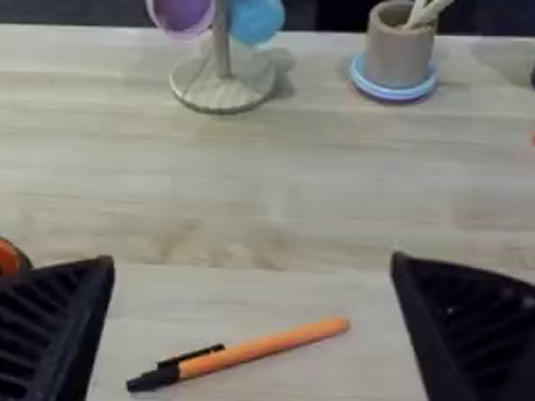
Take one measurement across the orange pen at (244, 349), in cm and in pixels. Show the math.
True size ≈ 14.4 cm
Edge pixels: (126, 384), (347, 319)
Apparent size = √((347 - 126)² + (384 - 319)²) = 230 px
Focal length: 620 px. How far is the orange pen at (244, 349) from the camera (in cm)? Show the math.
Distance = focal length · true size / apparent size = 620 · 14.4 / 230 = 38.8 cm
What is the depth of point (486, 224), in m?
0.47
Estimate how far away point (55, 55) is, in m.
0.63
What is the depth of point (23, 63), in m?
0.62
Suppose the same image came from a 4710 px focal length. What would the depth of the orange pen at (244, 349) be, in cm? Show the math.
Distance = focal length · true size / apparent size = 4710 · 14.4 / 230 = 294.9 cm
